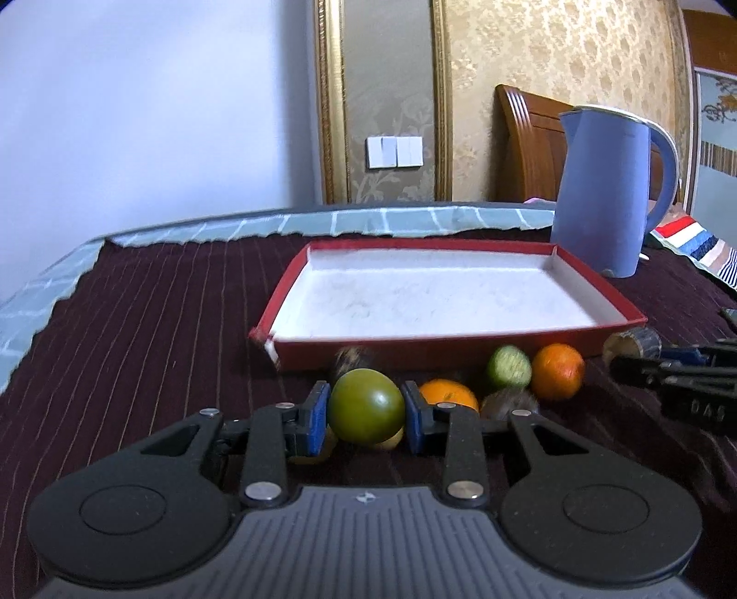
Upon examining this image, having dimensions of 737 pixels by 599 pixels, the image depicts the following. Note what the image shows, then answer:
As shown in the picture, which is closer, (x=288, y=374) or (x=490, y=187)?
(x=288, y=374)

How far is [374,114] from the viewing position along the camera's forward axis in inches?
33.45

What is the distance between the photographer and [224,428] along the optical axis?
3.68 inches

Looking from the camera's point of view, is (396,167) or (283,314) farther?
(396,167)

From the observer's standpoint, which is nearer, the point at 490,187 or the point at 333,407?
the point at 333,407

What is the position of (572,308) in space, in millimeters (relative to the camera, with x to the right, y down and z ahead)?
(216, 3, 312)

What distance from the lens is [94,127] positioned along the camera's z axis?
2.157 ft

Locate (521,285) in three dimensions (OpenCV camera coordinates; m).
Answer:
(0.174, -0.022, 0.356)

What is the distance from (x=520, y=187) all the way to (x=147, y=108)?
1.19 metres

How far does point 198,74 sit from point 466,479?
1052 millimetres

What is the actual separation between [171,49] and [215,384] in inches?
38.20

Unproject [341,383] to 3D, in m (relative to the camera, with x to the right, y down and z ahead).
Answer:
(-0.010, 0.032, 0.139)

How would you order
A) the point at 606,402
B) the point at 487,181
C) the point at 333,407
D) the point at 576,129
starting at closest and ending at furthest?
the point at 333,407
the point at 606,402
the point at 576,129
the point at 487,181

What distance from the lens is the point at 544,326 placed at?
287 millimetres

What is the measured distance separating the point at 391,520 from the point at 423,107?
1050 millimetres

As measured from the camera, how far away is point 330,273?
39.1 centimetres

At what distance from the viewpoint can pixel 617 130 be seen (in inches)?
12.11

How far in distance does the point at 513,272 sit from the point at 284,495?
0.39 m

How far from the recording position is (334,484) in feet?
0.55

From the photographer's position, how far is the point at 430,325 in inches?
11.71

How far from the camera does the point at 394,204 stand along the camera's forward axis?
67.4 cm

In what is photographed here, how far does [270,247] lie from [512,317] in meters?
0.35

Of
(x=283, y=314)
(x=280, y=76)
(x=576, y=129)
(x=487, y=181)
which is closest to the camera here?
(x=283, y=314)
